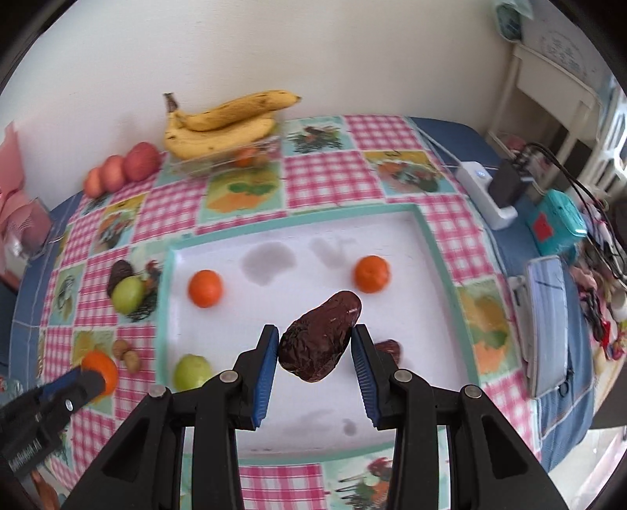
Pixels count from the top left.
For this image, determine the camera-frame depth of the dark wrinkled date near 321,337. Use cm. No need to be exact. ~11 centimetres.
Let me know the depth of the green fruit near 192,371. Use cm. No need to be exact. ~18 centimetres.
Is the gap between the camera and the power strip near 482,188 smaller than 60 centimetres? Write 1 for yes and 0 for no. 1
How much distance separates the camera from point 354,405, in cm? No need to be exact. ~19 centimetres.
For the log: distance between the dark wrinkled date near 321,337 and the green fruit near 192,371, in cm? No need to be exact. ~14 centimetres.
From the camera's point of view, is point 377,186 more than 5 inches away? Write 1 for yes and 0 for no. 1
